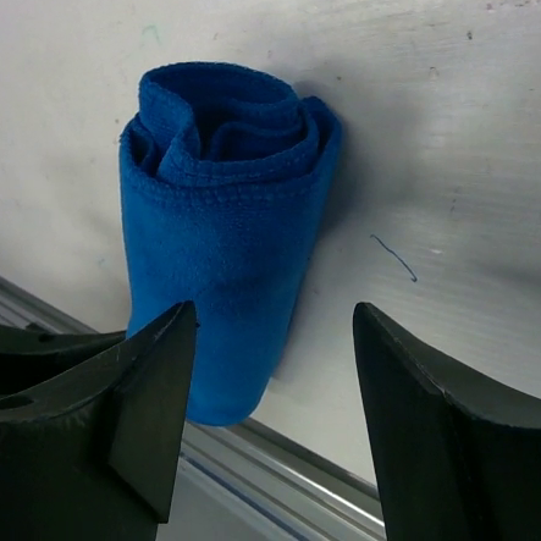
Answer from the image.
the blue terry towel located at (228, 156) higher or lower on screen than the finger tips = higher
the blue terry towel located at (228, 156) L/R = left
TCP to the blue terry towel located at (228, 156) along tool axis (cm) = 3.7
